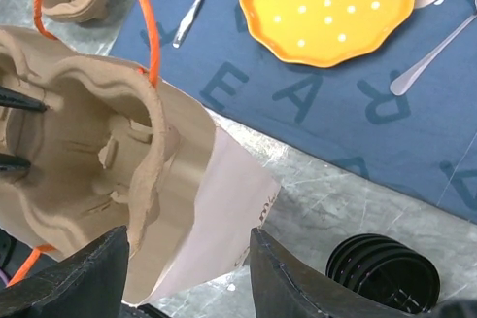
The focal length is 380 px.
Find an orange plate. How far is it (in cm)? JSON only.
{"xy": [322, 13], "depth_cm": 44.5}
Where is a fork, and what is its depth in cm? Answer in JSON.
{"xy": [184, 26], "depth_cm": 50.7}
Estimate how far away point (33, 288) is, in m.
0.087
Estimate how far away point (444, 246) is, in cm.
39.5
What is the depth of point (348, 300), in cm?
7.9
